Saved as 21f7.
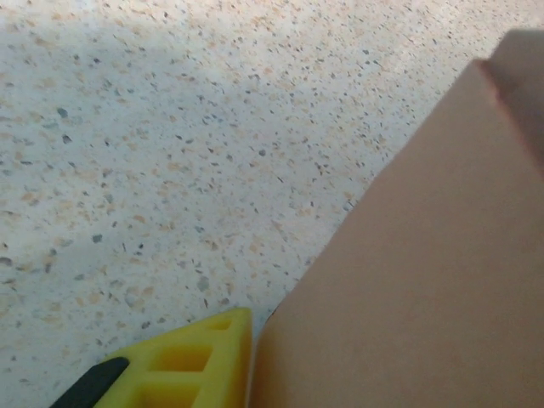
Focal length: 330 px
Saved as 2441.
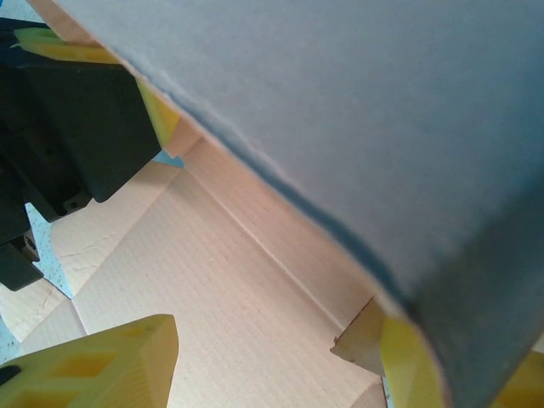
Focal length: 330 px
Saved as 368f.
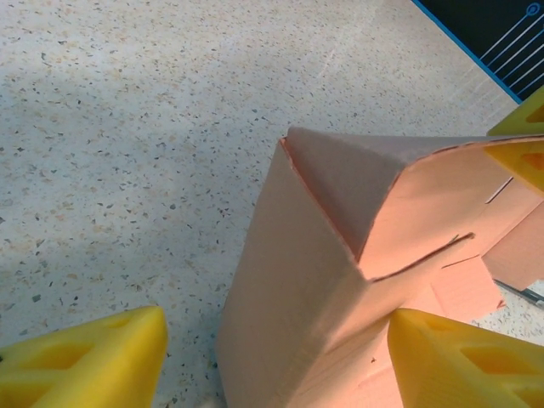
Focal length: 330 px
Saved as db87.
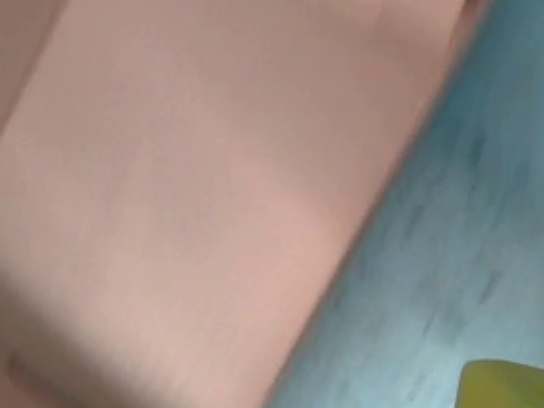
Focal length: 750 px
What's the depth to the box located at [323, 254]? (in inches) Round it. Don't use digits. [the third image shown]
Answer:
three inches
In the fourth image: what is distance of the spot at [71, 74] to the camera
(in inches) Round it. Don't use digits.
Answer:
eight inches
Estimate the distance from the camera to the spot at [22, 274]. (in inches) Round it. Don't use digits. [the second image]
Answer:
four inches
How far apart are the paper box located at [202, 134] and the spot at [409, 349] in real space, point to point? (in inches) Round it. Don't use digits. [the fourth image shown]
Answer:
three inches
